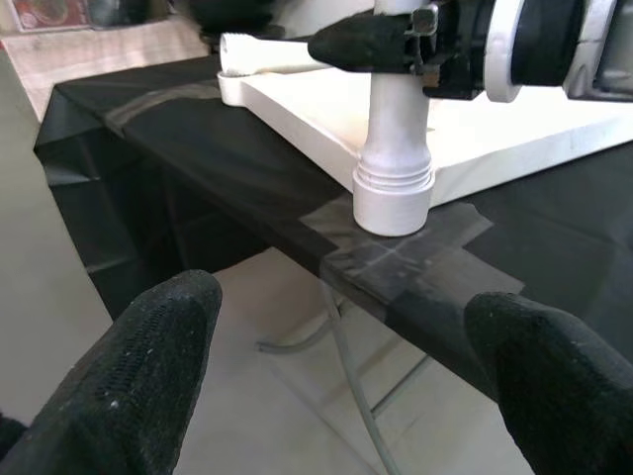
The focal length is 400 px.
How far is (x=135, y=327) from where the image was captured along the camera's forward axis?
0.072 metres

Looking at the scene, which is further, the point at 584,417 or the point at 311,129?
the point at 311,129

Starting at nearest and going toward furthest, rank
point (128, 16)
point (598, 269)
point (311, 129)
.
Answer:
point (598, 269), point (311, 129), point (128, 16)

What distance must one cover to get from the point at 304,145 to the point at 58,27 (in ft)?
3.444

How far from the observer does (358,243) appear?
0.287m

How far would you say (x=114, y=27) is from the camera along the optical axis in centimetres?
111.3

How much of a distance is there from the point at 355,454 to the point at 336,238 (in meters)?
0.685

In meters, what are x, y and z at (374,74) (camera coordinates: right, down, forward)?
(0.034, -0.098, 0.244)

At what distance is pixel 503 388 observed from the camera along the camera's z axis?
85mm

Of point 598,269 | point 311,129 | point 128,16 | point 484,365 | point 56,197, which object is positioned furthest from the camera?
point 128,16

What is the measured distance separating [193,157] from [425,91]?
25.8cm

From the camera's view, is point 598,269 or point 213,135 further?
point 213,135

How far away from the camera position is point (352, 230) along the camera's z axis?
0.989ft

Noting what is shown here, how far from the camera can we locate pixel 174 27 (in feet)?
3.988

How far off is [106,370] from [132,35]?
133.5 centimetres

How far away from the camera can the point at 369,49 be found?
22.3 centimetres

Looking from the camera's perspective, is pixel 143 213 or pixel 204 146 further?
pixel 143 213

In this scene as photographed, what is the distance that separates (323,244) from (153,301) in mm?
214

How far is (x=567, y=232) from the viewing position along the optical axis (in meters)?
0.287

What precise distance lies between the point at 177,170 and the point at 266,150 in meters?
0.093

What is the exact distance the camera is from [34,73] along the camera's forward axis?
103.9cm

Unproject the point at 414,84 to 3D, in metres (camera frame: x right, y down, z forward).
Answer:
(0.057, -0.089, 0.235)

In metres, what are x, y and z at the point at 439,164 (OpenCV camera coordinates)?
(0.091, -0.053, 0.299)
